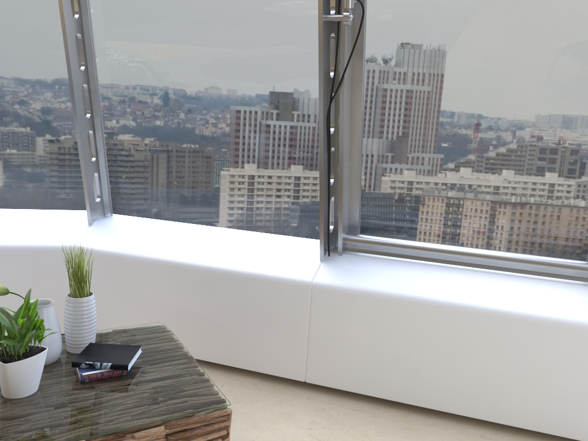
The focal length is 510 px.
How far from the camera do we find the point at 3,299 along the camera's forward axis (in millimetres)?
3137

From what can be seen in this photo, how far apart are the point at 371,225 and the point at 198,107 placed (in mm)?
1275

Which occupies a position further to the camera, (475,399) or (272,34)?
(272,34)

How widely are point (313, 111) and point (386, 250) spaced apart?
35.1 inches

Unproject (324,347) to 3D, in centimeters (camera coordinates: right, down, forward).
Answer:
(16, 69, 276)

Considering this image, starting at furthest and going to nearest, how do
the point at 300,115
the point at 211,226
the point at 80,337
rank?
the point at 211,226 → the point at 300,115 → the point at 80,337

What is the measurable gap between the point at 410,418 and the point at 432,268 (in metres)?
0.79

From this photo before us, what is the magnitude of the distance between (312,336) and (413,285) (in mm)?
608

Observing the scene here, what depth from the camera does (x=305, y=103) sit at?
287 centimetres

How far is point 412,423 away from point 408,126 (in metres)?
1.55

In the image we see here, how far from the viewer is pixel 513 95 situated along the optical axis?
8.26 ft

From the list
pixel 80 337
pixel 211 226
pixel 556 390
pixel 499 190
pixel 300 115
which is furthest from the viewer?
pixel 211 226

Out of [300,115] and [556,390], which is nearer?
[556,390]

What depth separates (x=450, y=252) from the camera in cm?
279

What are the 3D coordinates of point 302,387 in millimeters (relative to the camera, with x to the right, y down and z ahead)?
(50, 943, 2869)

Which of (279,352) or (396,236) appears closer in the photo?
(279,352)

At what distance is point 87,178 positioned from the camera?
3.29 metres

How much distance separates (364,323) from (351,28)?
150 centimetres

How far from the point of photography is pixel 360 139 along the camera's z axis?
2.82 metres

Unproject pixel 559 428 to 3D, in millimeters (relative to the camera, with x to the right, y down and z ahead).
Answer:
(1272, 997, 2439)

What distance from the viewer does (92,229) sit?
3360mm

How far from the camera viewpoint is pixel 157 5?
291 cm

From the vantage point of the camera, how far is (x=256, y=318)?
112 inches
